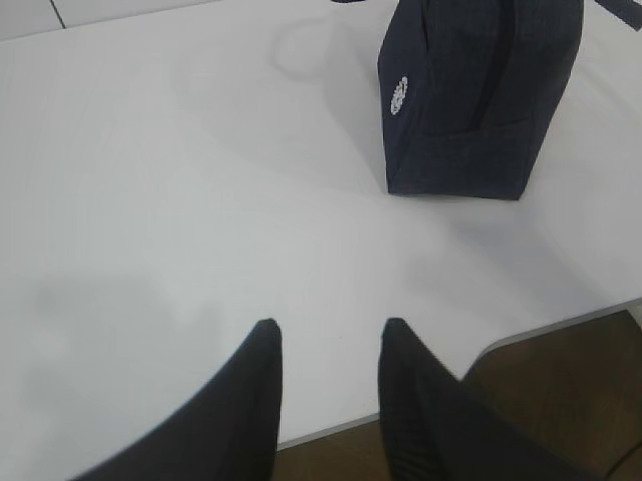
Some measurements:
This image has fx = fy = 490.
Operator: Give the 3D distance separating the small round white logo seen at x=398, y=94 and point x=531, y=174. In centimeters, please. Format: JSON
Robot: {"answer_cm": 14.3}
Operator: Depth reading at point x=235, y=103, in centimeters? Format: JSON
Robot: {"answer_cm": 53.4}
Operator: What's the depth to point x=161, y=338, in centimeters? Format: JSON
Robot: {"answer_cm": 37.2}
Operator: Could you work out the distance between point x=143, y=265 and point x=190, y=79, in centimeters? Format: JSON
Robot: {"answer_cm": 24.9}
Operator: Find the distance between the small round white logo seen at x=398, y=94 and the camera. In centimeters, please. Format: JSON
Robot: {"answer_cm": 42.4}
Operator: What's the depth to point x=190, y=79, in centimeters? Format: JSON
Robot: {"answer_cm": 56.3}
Operator: Measure the straight-line distance from point x=134, y=354 to point x=235, y=103. In centimeters, please. Format: JSON
Robot: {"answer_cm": 28.5}
Operator: How far off is point x=143, y=265 from whoever took this picture, in centimeters? Format: JSON
Robot: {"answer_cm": 41.3}
